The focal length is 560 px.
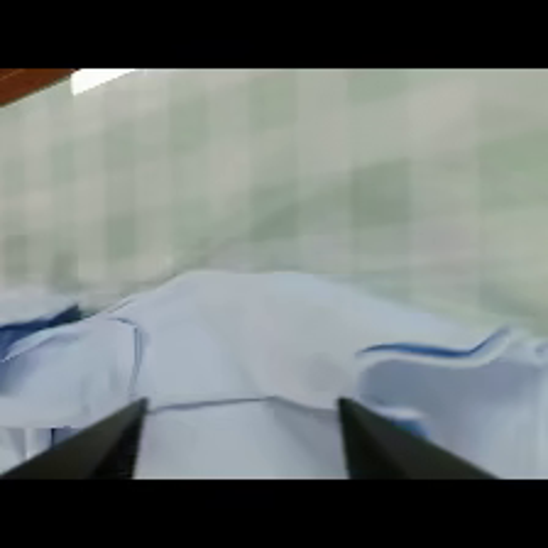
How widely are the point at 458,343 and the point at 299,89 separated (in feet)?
0.667

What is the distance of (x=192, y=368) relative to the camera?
45.8 cm

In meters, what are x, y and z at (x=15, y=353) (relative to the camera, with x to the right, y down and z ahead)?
(-0.207, 0.046, 0.522)

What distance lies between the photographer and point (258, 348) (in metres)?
0.425

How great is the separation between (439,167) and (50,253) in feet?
1.238

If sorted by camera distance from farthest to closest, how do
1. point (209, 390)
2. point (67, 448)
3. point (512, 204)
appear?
point (209, 390) > point (512, 204) > point (67, 448)

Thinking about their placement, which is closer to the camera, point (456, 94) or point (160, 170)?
point (456, 94)

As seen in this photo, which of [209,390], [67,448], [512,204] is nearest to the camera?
[67,448]

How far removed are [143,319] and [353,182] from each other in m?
0.219

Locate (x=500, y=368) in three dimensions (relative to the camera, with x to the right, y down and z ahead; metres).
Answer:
(0.150, 0.036, 0.321)

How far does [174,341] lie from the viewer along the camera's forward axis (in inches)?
18.39

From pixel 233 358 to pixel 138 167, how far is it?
186 mm

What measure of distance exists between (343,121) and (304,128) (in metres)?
0.029

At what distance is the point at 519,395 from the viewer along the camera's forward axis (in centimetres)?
31.5

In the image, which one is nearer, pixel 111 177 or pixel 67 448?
pixel 67 448

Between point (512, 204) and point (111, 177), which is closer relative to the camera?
point (512, 204)

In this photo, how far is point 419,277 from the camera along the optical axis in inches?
13.62

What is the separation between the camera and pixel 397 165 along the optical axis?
1.157 feet

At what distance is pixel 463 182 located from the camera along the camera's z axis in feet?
1.083

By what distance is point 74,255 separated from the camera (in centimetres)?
53.4

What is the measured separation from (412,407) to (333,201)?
5.67 inches

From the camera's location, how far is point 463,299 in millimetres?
331

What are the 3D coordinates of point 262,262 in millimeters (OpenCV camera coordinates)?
(18, -31, 412)
